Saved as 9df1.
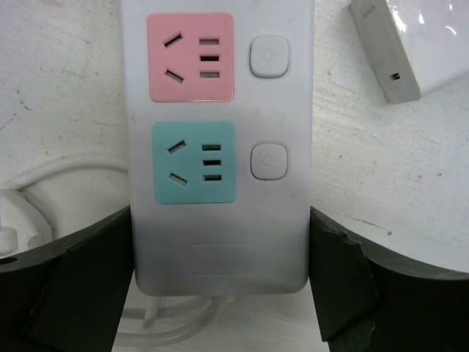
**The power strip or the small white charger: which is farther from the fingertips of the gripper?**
small white charger

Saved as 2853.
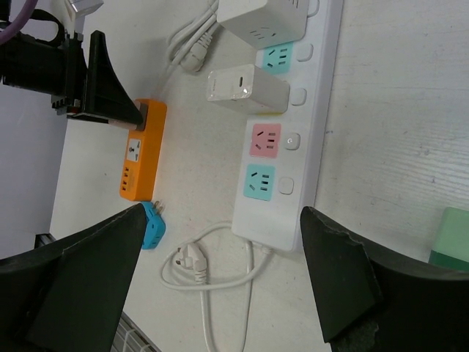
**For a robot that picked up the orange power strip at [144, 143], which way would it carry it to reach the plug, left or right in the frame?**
right

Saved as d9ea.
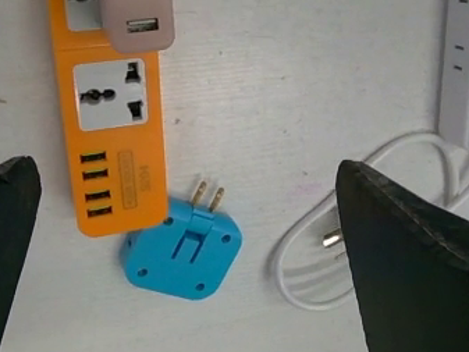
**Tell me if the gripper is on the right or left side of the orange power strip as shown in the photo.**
right

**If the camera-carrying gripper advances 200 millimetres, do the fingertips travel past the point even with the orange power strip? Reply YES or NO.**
YES

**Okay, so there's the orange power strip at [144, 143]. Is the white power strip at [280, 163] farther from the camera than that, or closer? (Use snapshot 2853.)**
closer

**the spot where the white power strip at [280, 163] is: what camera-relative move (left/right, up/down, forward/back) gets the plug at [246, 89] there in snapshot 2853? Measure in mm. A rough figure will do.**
34 right; 58 down; 38 forward

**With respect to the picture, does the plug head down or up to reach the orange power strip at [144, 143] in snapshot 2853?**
down

